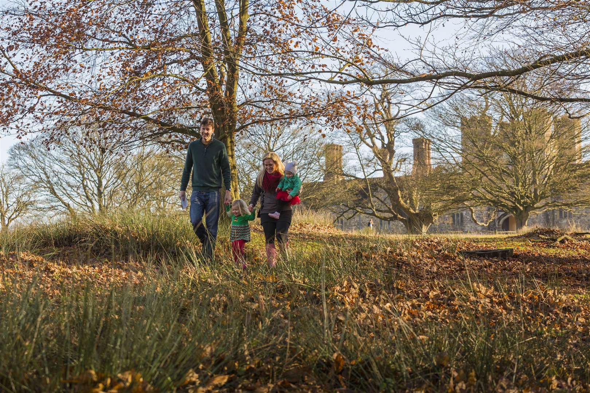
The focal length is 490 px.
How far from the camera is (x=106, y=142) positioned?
11.8m

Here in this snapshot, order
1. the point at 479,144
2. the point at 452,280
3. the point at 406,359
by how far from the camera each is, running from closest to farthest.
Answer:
the point at 406,359 < the point at 452,280 < the point at 479,144

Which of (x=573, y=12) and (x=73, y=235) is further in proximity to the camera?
(x=73, y=235)

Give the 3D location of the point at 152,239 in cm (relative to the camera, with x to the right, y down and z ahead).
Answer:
(-264, 79, 919)

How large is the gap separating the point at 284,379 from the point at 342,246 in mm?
4703

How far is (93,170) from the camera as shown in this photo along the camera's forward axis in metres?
23.0

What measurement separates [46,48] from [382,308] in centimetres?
945

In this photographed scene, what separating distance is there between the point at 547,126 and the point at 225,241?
1630 centimetres

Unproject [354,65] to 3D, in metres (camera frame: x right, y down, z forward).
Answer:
(0.88, -1.95, 7.33)

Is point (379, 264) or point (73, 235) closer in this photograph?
point (379, 264)

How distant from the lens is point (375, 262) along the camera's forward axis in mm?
6578

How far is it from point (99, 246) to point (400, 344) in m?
7.75

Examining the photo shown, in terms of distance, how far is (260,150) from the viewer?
24688 millimetres

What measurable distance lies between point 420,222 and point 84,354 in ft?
78.9

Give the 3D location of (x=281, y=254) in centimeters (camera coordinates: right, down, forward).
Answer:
(-17, 77, 649)

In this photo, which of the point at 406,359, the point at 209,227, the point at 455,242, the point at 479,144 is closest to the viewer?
the point at 406,359

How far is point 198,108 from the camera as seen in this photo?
38.1 ft

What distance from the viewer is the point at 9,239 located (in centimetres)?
937

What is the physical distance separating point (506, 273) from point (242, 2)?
25.0 feet

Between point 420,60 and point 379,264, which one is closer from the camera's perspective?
point 379,264

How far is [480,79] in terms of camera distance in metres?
7.94

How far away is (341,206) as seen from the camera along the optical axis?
101 ft

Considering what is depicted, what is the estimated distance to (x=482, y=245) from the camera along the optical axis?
10.7m
